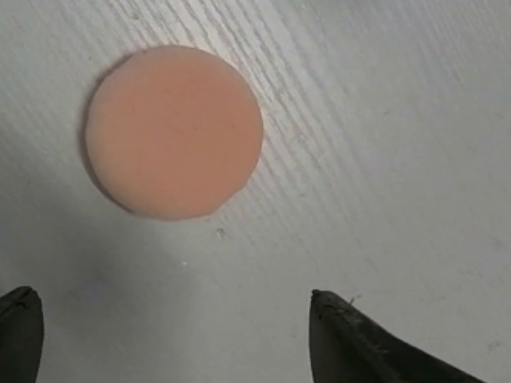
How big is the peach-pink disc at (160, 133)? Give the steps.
True size ≈ 6.0 cm
Edge pixels: (86, 133), (262, 133)
Size in pixels = 262 - 86 = 176 px
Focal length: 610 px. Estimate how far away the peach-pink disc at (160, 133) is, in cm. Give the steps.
Distance = focal length × true size / size in pixels = 610 × 6.0 / 176 = 20.8 cm
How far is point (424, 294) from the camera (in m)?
0.254
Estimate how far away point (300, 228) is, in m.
0.232
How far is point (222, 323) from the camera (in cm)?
23.5
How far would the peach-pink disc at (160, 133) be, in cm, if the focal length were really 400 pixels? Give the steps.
Distance = focal length × true size / size in pixels = 400 × 6.0 / 176 = 13.6 cm
